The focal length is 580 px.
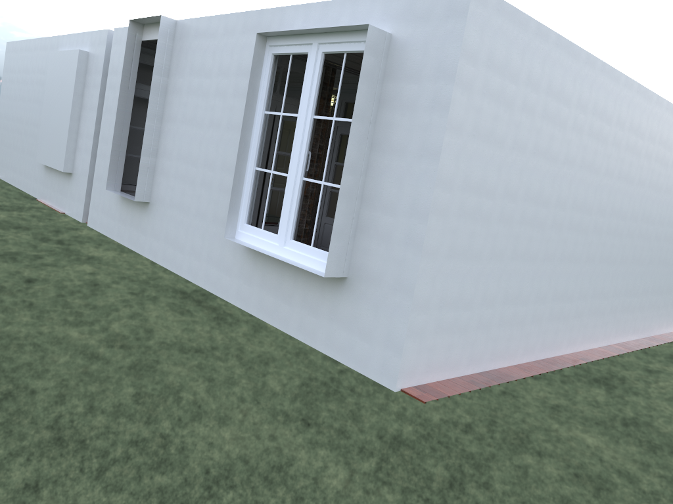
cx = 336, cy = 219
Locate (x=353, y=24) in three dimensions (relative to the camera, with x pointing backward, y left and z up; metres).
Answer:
(-4.93, -0.14, 1.65)

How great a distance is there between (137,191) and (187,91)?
144 centimetres

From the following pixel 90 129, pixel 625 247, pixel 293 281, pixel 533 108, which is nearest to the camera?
pixel 533 108

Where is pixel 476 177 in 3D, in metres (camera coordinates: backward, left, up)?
(-4.53, -1.09, 0.33)

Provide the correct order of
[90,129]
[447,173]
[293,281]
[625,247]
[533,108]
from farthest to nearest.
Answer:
[90,129] > [625,247] > [293,281] > [533,108] > [447,173]

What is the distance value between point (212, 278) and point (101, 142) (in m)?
3.78

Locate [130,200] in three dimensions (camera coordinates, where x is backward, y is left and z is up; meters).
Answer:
(-7.90, 2.80, 0.26)

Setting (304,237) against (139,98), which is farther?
(139,98)

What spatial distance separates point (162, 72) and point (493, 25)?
447 cm

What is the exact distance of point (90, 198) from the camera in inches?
361

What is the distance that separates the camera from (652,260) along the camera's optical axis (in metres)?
7.55

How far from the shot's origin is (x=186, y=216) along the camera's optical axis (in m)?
6.77

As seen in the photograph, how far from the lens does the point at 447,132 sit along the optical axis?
4184 millimetres

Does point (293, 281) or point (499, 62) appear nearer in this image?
point (499, 62)

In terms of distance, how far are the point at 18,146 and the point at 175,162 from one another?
268 inches

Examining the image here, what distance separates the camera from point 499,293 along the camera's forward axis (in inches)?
201

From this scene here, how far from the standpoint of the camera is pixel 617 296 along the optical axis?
6.96m

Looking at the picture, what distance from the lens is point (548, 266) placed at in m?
5.62

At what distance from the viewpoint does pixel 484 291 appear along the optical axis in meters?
4.93

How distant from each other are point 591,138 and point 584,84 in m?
0.57

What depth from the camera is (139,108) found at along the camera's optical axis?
30.1 ft

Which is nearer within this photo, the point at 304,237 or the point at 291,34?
the point at 291,34

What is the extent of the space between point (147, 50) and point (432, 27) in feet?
19.0
